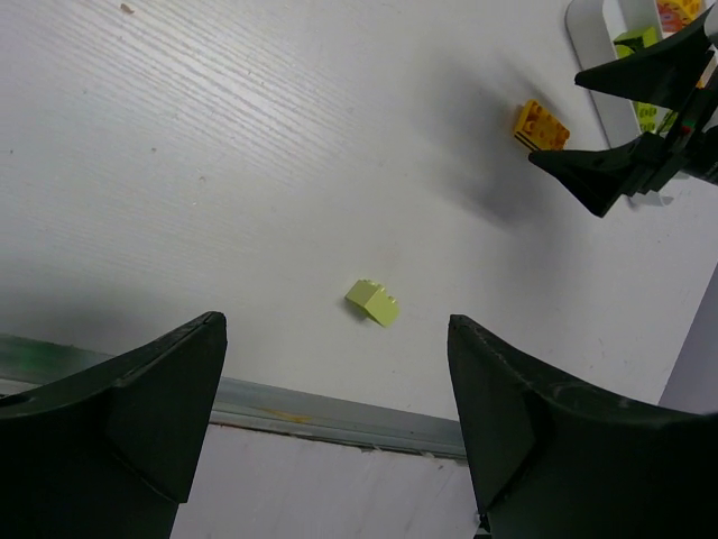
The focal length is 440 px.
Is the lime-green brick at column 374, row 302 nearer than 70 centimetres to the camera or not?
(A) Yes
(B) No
A
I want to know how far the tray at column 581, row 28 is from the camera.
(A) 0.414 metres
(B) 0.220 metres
A
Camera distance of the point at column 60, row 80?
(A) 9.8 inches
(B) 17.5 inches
A
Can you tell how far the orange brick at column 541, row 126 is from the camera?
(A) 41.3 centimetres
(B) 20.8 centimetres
A
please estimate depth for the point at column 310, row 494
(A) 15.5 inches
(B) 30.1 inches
A
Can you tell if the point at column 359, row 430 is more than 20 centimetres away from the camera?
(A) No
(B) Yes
B
